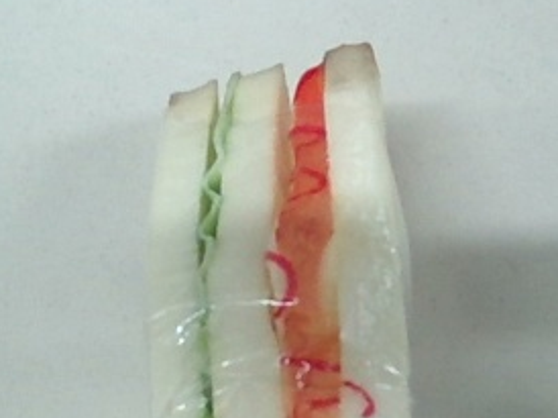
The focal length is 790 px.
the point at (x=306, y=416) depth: 4.9 inches
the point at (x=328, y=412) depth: 4.9 inches
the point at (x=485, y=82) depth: 9.3 inches
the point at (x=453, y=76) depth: 9.3 inches
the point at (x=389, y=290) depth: 5.3 inches
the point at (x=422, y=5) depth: 9.3 inches
